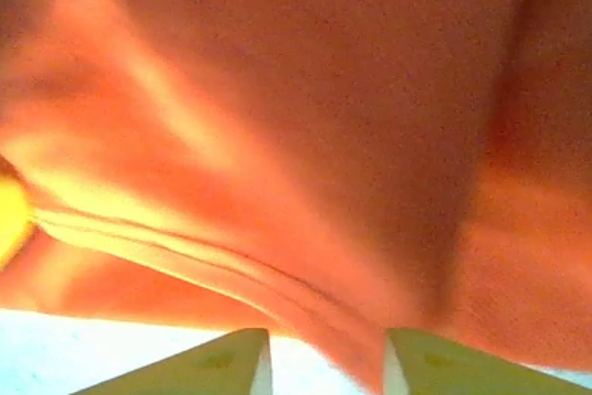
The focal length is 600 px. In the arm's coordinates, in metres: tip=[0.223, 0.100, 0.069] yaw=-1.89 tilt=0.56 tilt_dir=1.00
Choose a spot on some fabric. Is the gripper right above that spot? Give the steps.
Fabric: at (382, 55)
Spot straight below the gripper: (440, 231)
Offset right in the image ≈ -0.015 m
Offset up in the image ≈ 0.038 m
Image right, in the arm's axes = (cos(yaw), sin(yaw)) = (cos(-1.89), sin(-1.89)) = (-0.314, -0.949)
Image up, in the arm's axes = (-sin(yaw), cos(yaw)) = (0.949, -0.314)
Move = offset right * image right + offset up * image up = -0.015 * (-0.314, -0.949) + 0.038 * (0.949, -0.314) = (0.041, 0.002) m
Goal = tip + move = (0.223, 0.100) + (0.041, 0.002) = (0.264, 0.102) m
Length of the move = sqrt(0.041^2 + 0.002^2) = 0.041 m
Lined up (within 0.02 m)? 0.041 >= 0.02, so no
